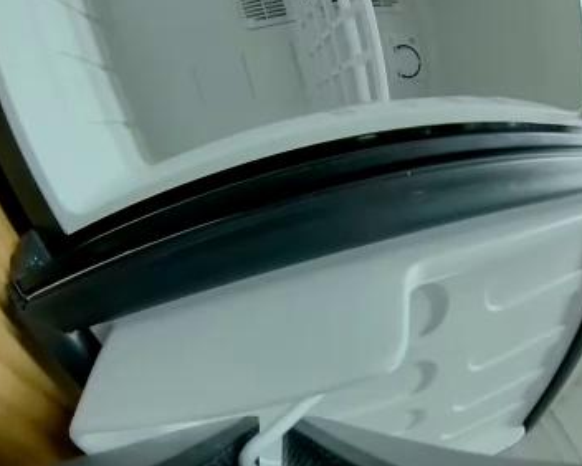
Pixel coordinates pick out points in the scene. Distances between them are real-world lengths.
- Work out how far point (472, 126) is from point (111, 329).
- Roughly 23.6 centimeters
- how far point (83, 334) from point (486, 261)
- Roughly 19.6 centimeters
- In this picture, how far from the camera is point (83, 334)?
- Roughly 9.4 centimeters
